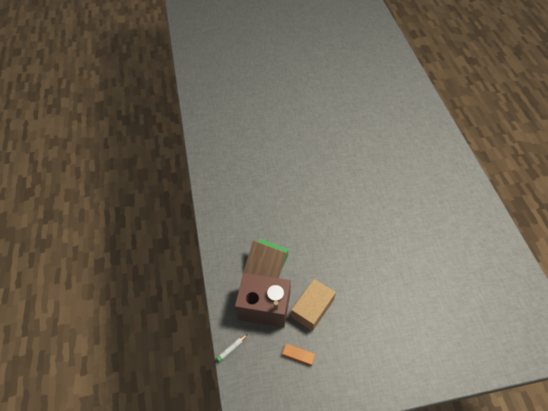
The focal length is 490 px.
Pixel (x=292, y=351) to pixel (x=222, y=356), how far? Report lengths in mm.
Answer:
155
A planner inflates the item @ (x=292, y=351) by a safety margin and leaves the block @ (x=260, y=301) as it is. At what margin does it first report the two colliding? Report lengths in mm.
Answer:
40
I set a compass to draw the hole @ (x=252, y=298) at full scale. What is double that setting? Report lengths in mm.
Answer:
30
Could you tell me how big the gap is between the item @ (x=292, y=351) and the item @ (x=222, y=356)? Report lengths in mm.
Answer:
89
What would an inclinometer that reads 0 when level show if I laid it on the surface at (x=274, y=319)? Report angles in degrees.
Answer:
90
